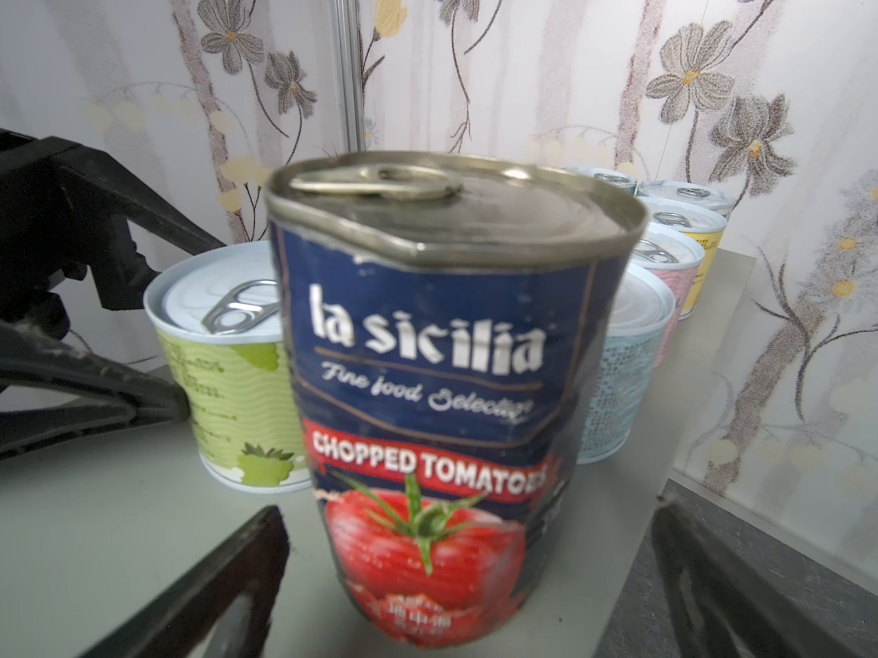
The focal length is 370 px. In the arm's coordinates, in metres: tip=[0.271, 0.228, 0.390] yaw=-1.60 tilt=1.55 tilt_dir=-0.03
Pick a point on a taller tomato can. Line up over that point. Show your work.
Taller tomato can: pixel (449, 264)
Going straight down, the gripper lands at: (458, 600)
Gap right in the picture ~ -0.007 m
Gap up in the picture ~ -0.014 m (measured in the arm's xy plane; from this camera angle, the point appears above the landing spot)
Picture right, in the arm's axes = (cos(yaw), sin(yaw)) = (cos(-1.60), sin(-1.60)) = (-0.029, -1.000)
Picture up, in the arm's axes = (-sin(yaw), cos(yaw)) = (1.000, -0.029)
Move = gap right * picture right + gap up * picture up = -0.007 * (-0.029, -1.000) + (-0.014) * (1.000, -0.029) = (-0.014, 0.007) m
New position = tip + move = (0.271, 0.228) + (-0.014, 0.007) = (0.257, 0.235) m
Distance to move = sqrt((-0.014)**2 + 0.007**2) = 0.016 m
Already lined up (within 0.02 m)? 0.016 < 0.02, so yes
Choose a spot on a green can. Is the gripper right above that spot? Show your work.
Green can: pixel (211, 302)
Going straight down, the gripper lands at: (458, 600)
Gap right in the picture ~ -0.081 m
Gap up in the picture ~ 0.047 m
Picture right, in the arm's axes = (cos(yaw), sin(yaw)) = (cos(-1.60), sin(-1.60)) = (-0.029, -1.000)
Picture up, in the arm's axes = (-sin(yaw), cos(yaw)) = (1.000, -0.029)
Move = gap right * picture right + gap up * picture up = -0.081 * (-0.029, -1.000) + 0.047 * (1.000, -0.029) = (0.049, 0.080) m
New position = tip + move = (0.271, 0.228) + (0.049, 0.080) = (0.320, 0.308) m
Distance to move = sqrt(0.049**2 + 0.080**2) = 0.094 m
Lined up (within 0.02 m)? 0.094 >= 0.02, so no
